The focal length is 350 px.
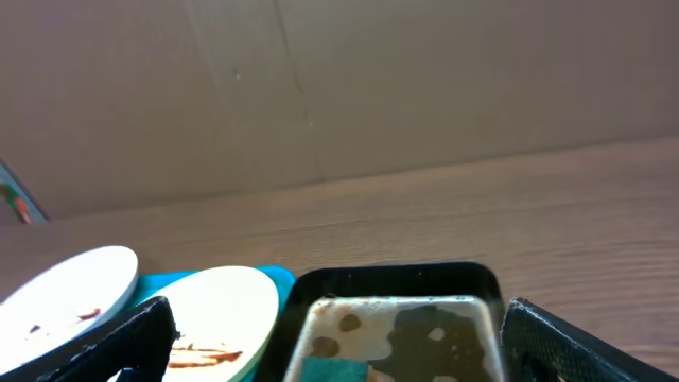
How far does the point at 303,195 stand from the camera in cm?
62.6

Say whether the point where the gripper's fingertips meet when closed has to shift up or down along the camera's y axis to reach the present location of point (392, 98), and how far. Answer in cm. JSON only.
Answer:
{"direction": "up", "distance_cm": 18.3}

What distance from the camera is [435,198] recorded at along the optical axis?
1.657 feet

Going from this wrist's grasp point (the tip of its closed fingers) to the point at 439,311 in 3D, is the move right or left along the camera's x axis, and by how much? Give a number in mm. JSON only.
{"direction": "right", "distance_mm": 94}

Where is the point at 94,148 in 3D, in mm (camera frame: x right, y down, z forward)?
(-506, -87, 715)

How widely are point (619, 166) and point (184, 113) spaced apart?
0.70m

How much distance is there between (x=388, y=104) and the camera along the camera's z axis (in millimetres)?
562

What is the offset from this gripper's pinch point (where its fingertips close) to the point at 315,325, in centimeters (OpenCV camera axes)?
(-2.0, 9.6, 23.6)

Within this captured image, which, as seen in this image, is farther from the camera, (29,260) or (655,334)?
(29,260)

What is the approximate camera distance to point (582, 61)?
0.48 m

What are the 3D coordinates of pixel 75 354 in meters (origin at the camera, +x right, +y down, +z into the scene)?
(-0.048, 0.031, 0.063)

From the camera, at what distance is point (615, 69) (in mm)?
483

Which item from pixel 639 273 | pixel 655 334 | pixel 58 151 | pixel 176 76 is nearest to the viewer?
pixel 655 334

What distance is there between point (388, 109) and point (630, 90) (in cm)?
34.8

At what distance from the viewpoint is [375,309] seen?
33.1 cm

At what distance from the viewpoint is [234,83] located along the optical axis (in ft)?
1.94

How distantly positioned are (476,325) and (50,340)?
0.47 m

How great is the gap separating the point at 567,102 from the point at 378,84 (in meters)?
0.29

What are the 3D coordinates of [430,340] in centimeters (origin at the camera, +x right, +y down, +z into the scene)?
(7.9, 12.7, 28.9)

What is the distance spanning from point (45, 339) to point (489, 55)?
0.69m

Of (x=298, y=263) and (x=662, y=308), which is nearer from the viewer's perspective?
(x=662, y=308)

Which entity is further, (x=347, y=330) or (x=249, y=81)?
(x=249, y=81)

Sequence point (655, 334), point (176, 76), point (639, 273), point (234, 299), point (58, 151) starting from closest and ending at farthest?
1. point (655, 334)
2. point (639, 273)
3. point (234, 299)
4. point (176, 76)
5. point (58, 151)

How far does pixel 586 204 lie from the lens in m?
0.41

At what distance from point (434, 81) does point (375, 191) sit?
0.645ft

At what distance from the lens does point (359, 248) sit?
439 mm

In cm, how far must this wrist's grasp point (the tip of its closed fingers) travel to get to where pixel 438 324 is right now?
23.9
